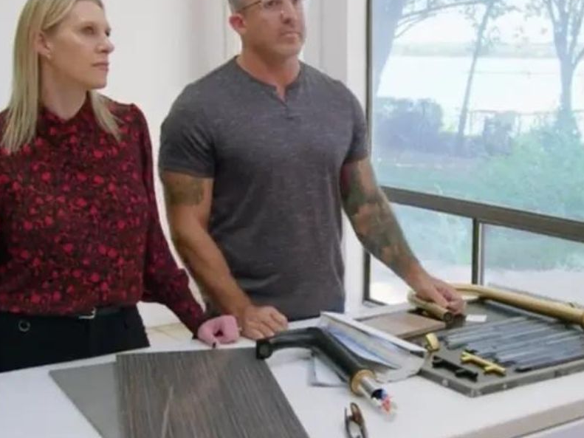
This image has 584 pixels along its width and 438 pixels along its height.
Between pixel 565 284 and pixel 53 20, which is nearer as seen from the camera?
pixel 53 20

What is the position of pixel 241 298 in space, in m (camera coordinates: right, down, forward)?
(-0.11, 0.18, 2.25)

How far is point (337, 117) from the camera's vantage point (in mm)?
2486

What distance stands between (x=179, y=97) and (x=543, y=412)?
1.26m

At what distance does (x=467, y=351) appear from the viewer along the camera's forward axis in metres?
1.77

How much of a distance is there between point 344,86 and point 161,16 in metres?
2.66

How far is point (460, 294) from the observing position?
2.15 metres

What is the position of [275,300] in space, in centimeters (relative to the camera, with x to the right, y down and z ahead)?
(-4, 20, 243)

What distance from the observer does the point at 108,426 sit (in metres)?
1.45

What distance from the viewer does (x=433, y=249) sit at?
14.5ft

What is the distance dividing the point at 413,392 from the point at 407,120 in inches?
116

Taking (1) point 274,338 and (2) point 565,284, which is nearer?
(1) point 274,338

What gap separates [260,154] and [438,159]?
2041 millimetres

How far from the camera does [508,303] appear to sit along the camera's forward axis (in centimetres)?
209

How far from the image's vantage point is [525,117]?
377cm

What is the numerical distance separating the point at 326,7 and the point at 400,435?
3422 mm

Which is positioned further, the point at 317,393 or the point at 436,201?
the point at 436,201

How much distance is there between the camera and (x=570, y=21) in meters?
3.52

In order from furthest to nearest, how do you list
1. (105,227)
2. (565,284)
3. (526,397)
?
1. (565,284)
2. (105,227)
3. (526,397)

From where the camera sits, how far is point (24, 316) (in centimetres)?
191

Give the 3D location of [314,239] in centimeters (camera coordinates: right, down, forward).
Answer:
(6, 5, 244)

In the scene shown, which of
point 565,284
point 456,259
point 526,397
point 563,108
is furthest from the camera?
point 456,259

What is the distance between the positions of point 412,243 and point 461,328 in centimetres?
261
